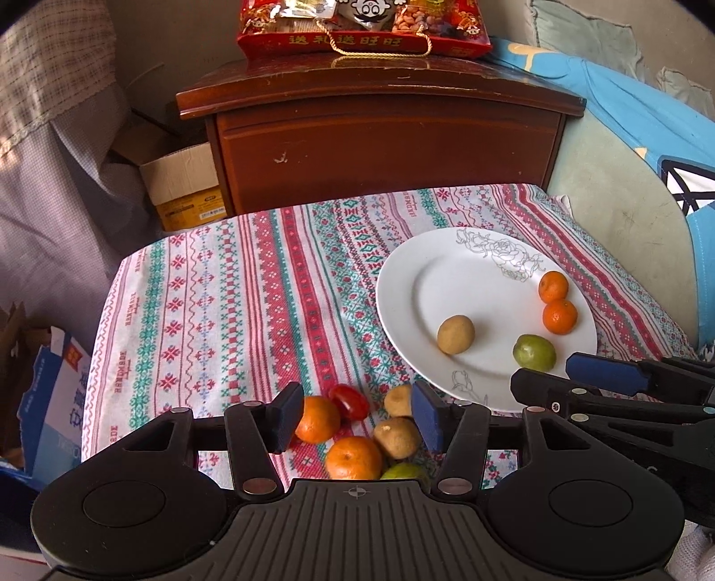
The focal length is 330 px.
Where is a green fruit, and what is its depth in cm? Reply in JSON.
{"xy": [404, 471], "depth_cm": 16.8}
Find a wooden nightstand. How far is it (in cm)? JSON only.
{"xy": [380, 133], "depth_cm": 33.1}
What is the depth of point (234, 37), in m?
0.484
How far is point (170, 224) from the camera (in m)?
0.479
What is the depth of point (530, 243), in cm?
35.1
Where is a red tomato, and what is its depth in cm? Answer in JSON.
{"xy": [350, 401], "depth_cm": 21.1}
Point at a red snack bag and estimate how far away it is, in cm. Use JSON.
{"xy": [362, 27], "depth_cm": 38.1}
